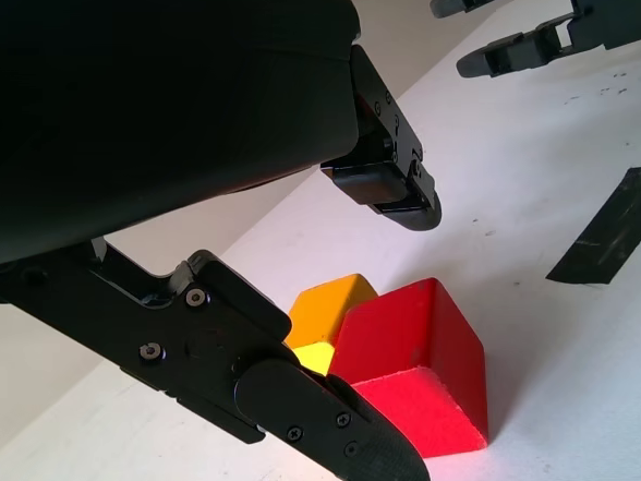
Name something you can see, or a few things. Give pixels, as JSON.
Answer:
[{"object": "red block", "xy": [410, 356]}]

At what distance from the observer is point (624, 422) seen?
0.462 feet

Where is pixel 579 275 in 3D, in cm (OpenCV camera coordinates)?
(11.3, 1.5, 18.4)

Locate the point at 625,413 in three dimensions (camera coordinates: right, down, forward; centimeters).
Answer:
(10.3, 5.8, 14.2)

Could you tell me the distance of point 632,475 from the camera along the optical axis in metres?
0.131

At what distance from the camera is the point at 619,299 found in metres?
0.166

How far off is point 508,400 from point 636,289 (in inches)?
2.61

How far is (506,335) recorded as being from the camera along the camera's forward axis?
0.187 m

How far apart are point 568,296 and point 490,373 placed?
1.85 inches

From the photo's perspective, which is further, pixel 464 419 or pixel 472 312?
pixel 472 312

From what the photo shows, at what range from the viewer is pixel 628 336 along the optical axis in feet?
0.513

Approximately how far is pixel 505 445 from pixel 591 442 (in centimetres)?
2.7

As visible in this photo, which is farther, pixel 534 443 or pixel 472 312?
pixel 472 312

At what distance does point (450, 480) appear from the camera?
15.6cm

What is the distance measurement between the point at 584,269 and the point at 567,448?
3.05 inches

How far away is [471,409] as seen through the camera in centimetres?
15.3

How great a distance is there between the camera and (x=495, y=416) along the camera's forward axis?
6.44 inches
